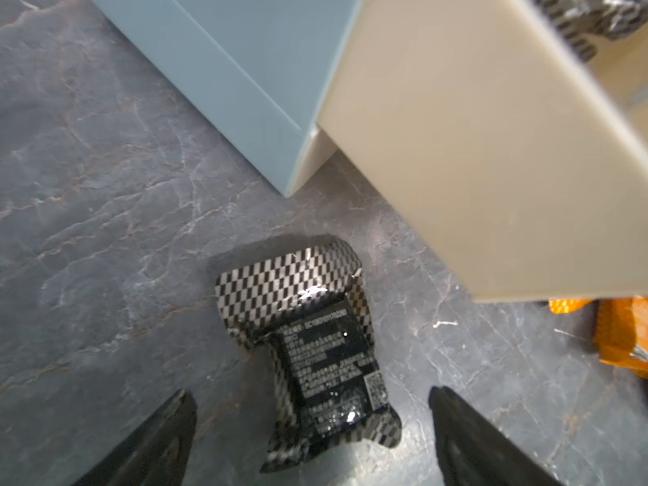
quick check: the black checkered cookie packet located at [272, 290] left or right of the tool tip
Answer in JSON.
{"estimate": "left"}
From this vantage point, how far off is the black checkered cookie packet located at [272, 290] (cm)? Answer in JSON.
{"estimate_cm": 11.4}
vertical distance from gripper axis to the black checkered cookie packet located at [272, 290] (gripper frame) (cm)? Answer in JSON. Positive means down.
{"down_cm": -2.1}
